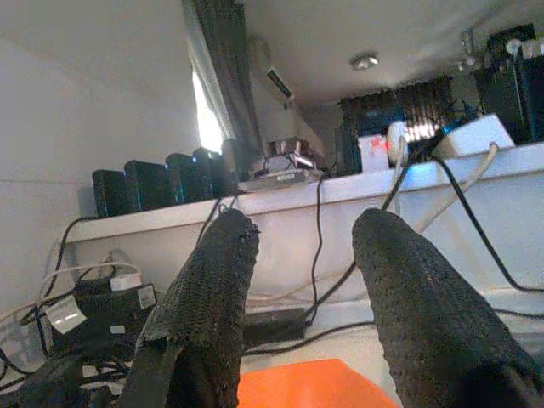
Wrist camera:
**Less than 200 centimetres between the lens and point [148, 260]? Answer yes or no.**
yes

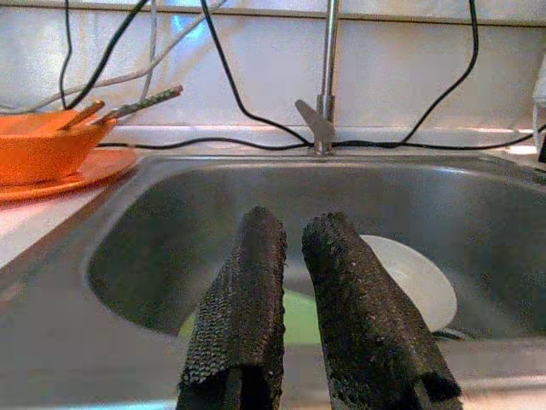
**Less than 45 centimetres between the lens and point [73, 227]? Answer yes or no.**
yes

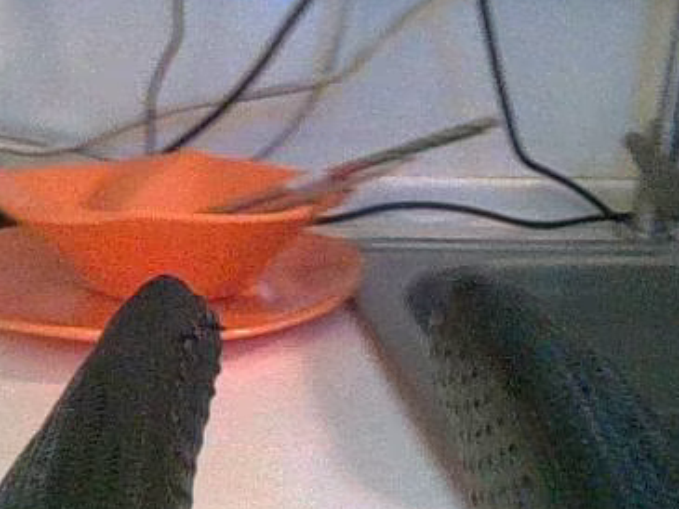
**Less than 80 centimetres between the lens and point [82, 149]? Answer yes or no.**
yes

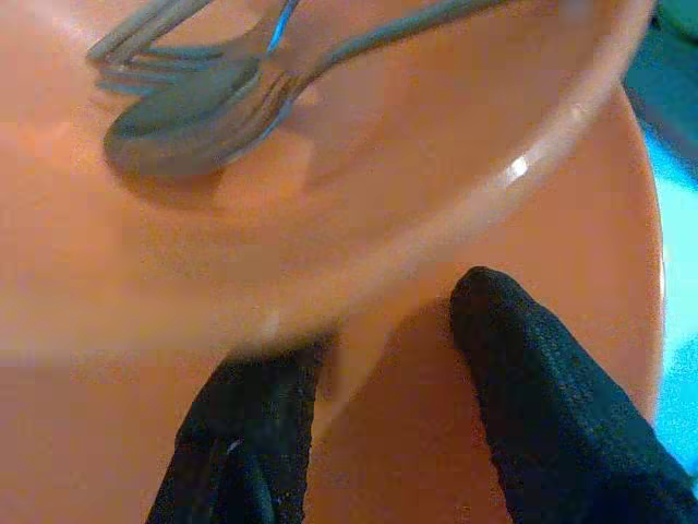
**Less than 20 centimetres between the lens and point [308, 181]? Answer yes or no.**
yes

